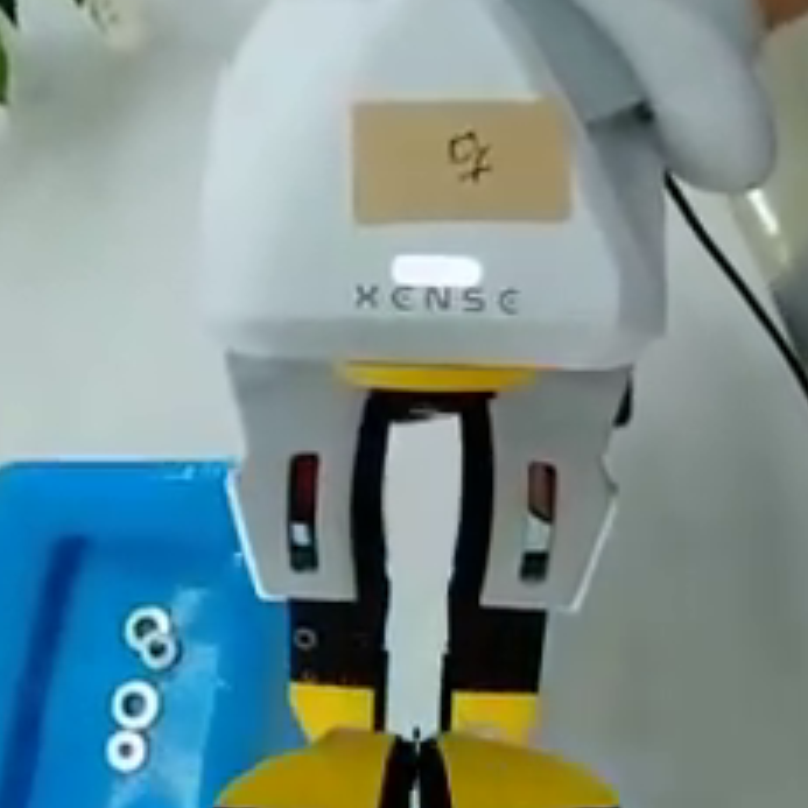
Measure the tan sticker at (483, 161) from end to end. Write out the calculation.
Physical size ≈ 2.5 cm
Edge pixels: (354, 164), (567, 160)
Size in the image = sqrt((567 - 354)^2 + (164 - 160)^2) = 213 px
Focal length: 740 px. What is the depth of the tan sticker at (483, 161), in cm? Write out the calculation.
Distance from the camera = focal length * physical size / size in the image = 740 * 2.5 / 213 = 8.7 cm
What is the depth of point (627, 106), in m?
0.089
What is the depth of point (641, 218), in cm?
10.0
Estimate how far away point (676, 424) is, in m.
0.323
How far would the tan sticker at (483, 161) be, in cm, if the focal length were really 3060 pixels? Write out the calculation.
Distance from the camera = focal length * physical size / size in the image = 3060 * 2.5 / 213 = 35.9 cm
